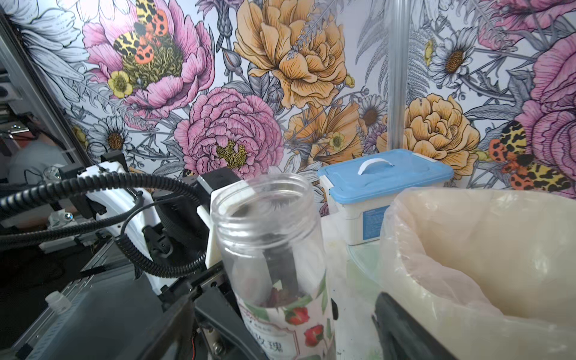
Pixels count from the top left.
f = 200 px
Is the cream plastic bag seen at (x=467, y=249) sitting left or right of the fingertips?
For the cream plastic bag seen at (x=467, y=249), it's right.
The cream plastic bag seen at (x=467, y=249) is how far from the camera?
Approximately 32.7 centimetres.
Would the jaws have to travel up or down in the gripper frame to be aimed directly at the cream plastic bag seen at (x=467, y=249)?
To aim directly at the cream plastic bag seen at (x=467, y=249), the end effector must shift, in its own frame, down.
